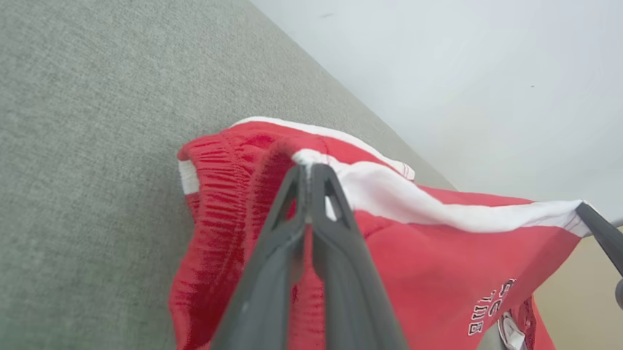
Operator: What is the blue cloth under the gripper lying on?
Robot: The cloth is red with white trim, not blue, and it is lying on a grey surface.
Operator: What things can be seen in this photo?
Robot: There is red fabric with white trim, grey gripper jaws, a grey textured surface and a pale plain area behind it.
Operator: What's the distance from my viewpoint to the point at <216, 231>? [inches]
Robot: 5.6 inches.
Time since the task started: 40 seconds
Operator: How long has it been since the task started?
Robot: 40 seconds
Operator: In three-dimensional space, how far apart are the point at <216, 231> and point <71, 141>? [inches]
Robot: 2.6 inches.
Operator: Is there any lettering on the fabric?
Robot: Yes, there are some pale letters printed on it towards the right.
